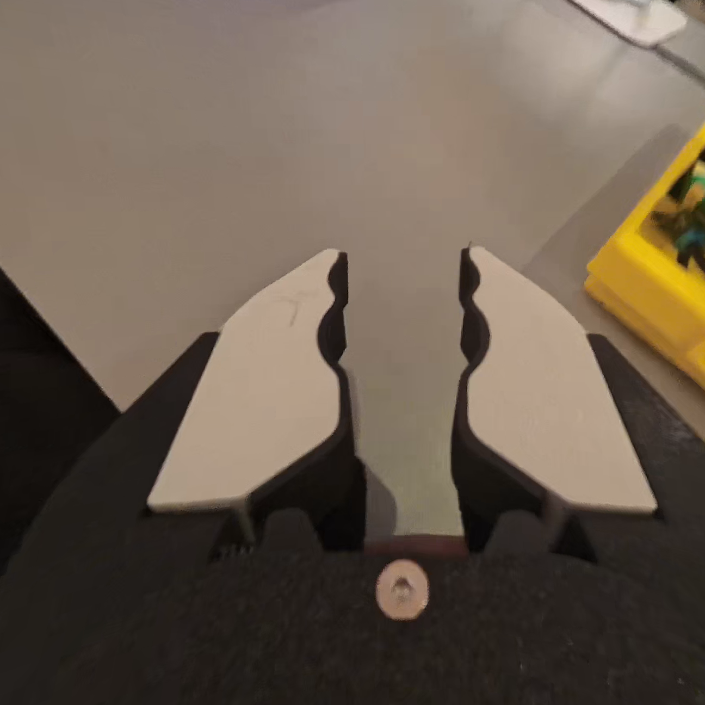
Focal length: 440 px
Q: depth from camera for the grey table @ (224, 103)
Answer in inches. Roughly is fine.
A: 10 inches.
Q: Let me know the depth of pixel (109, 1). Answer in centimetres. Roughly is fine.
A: 27 centimetres.
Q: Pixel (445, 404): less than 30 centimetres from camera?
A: Yes.
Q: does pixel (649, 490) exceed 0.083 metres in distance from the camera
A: No.
